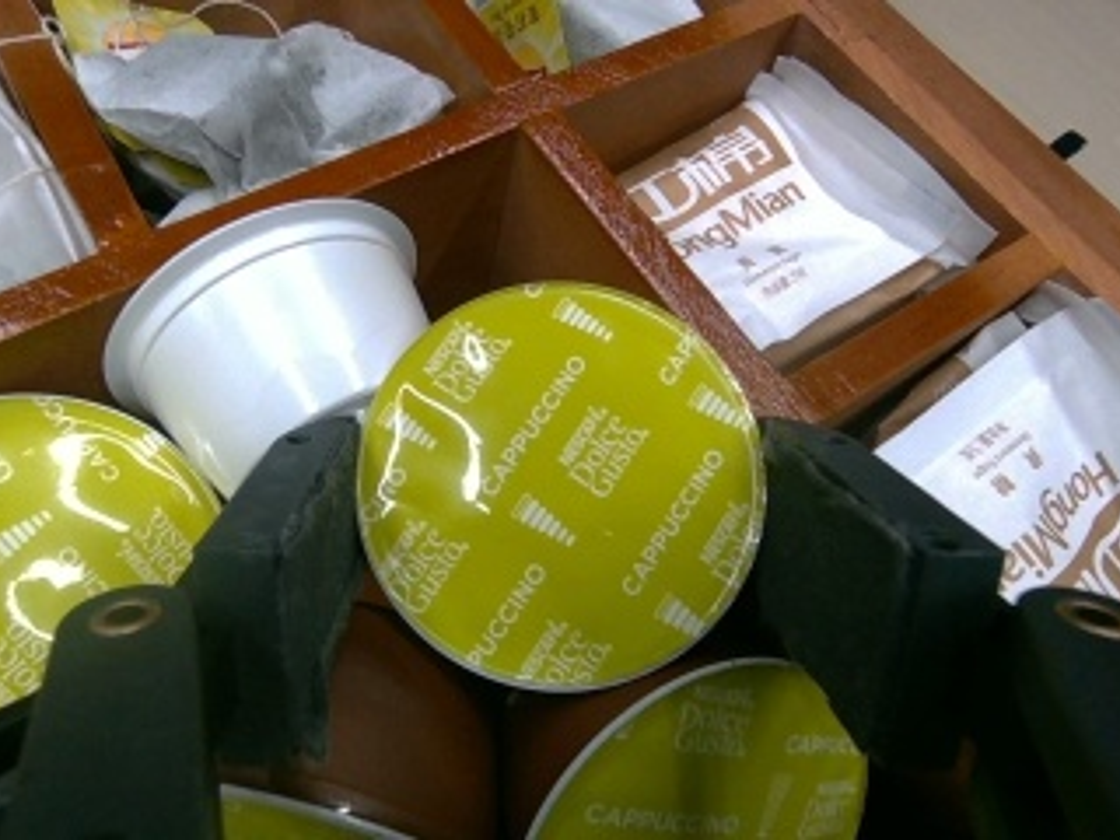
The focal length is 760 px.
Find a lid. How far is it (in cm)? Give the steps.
Pixel: (558, 481)
Edges: (358, 486), (761, 486)
Span in the image = 761 − 358 = 403 px
True span ≈ 4.4 cm
Distance = focal length × true span / span in the image = 760 × 4.4 / 403 = 8.3 cm
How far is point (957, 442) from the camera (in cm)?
11.6
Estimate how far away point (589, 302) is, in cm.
8.6
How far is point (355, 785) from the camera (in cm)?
7.6
